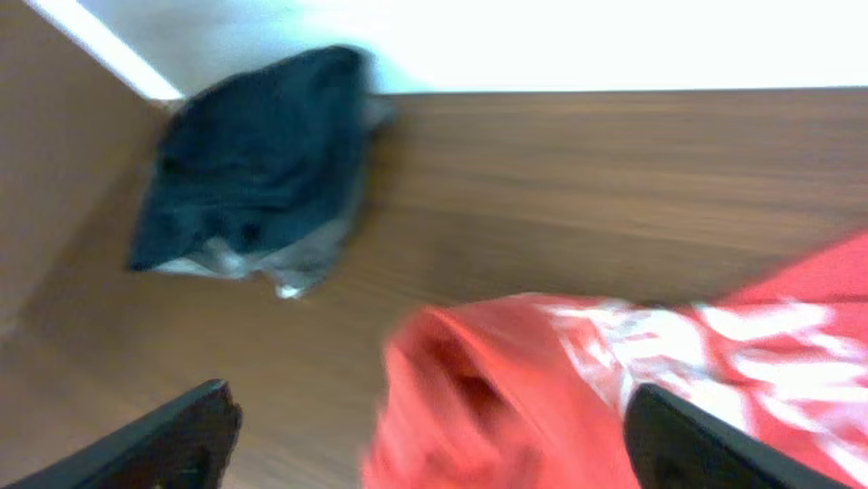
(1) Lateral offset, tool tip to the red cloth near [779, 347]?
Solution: right by 19.7 centimetres
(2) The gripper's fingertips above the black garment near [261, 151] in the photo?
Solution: no
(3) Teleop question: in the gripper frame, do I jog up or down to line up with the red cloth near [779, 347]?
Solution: down
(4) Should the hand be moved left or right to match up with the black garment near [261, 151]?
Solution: left
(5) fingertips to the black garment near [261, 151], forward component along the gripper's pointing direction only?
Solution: 39.0 centimetres
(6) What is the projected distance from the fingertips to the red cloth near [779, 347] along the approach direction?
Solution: 13.0 centimetres
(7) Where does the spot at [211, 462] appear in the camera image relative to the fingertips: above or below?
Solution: below
